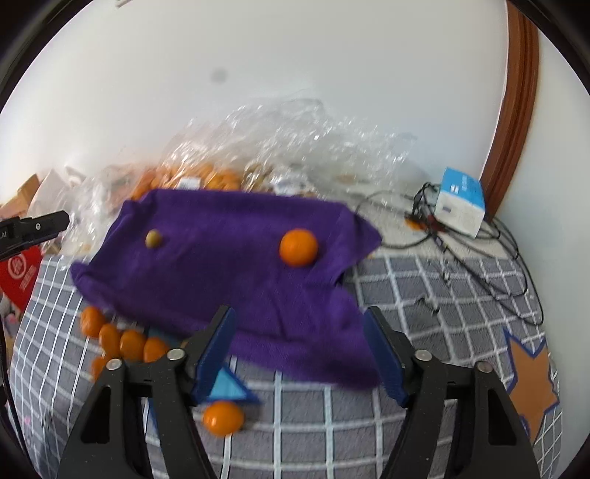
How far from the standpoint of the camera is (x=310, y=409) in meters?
0.16

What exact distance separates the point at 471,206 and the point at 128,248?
53.2 centimetres

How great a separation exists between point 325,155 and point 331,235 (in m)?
0.15

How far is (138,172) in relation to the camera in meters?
0.36

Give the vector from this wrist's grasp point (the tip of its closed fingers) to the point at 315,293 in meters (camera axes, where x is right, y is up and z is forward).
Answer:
(0.015, -0.007, 0.101)

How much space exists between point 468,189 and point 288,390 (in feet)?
1.31

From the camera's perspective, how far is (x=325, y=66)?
0.29m

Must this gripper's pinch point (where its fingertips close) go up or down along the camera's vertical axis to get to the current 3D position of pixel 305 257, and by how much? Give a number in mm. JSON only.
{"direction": "up", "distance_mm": 30}

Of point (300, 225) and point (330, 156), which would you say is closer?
point (300, 225)

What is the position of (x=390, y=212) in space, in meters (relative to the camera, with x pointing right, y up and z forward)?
(0.143, 0.060, 0.336)

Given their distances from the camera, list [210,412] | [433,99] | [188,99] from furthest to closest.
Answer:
[188,99], [433,99], [210,412]

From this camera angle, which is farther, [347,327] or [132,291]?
[132,291]

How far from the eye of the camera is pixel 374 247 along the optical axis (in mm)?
284

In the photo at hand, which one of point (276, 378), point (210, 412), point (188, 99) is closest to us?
point (210, 412)

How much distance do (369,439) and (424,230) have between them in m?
0.30

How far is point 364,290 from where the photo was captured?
0.24 metres

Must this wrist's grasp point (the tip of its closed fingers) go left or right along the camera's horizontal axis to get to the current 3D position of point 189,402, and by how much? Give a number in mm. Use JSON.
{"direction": "left", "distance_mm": 38}

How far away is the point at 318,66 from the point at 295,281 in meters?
0.35

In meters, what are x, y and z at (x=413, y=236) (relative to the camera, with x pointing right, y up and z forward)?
(0.167, 0.021, 0.305)

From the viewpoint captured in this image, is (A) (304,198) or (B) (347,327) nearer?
(B) (347,327)

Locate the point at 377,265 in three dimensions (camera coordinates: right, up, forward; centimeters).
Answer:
(9.4, -1.8, 26.4)

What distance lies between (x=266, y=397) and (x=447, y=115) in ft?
1.74

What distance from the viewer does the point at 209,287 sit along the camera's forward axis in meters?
0.24

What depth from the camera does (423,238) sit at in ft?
0.99

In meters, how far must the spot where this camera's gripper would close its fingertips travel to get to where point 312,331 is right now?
0.09

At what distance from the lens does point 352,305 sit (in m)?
0.19

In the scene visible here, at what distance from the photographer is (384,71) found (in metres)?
0.28
